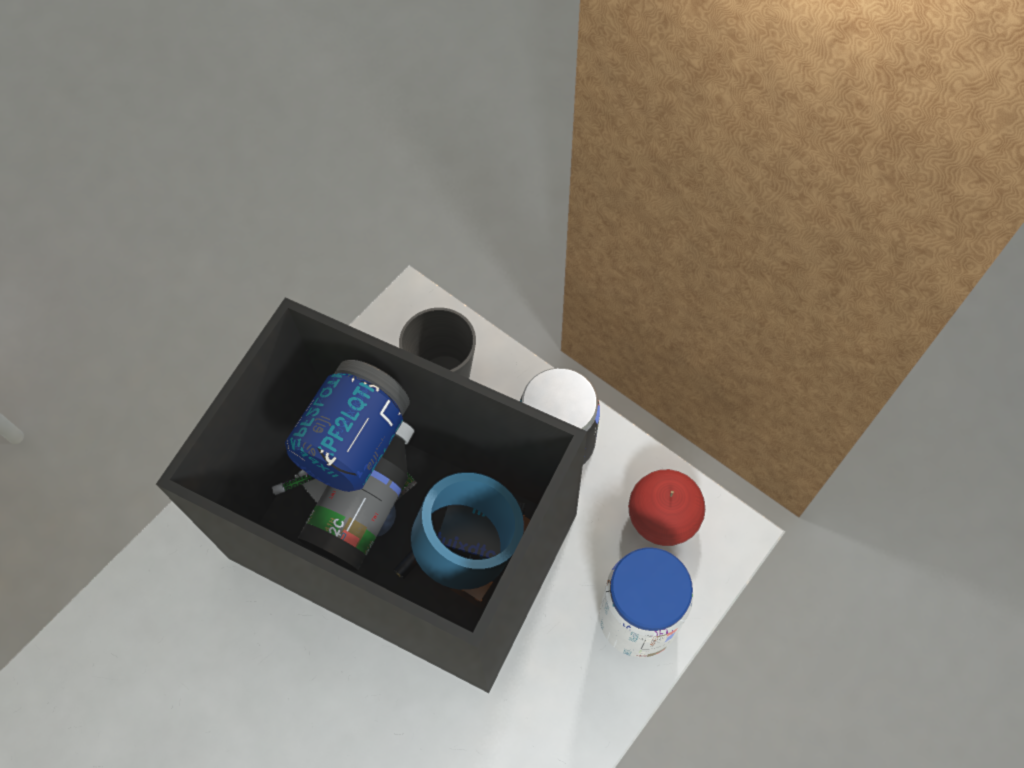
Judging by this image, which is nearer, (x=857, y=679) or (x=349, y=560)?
(x=349, y=560)

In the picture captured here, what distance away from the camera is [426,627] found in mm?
787

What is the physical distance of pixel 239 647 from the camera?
975 mm

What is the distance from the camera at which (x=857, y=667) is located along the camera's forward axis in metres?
1.65

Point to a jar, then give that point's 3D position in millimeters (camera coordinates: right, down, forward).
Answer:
(645,602), at (117, 191, 864)

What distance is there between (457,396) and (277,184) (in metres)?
1.39

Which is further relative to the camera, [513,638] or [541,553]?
[513,638]

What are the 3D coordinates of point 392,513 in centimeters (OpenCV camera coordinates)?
(-12.0, 13.0, 99.6)

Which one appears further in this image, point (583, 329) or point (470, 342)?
point (583, 329)

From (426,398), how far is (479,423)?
5.5cm

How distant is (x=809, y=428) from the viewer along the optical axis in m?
1.52

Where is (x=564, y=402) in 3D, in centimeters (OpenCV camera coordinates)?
(5.2, 1.8, 97.7)

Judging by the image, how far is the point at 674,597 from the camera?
86.6cm

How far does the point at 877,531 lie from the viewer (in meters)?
1.76

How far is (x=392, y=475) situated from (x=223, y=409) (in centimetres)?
16.1

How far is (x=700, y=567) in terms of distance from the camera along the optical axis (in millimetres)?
1002

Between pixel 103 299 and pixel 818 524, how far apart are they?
1453 mm

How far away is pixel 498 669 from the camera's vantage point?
0.94 m
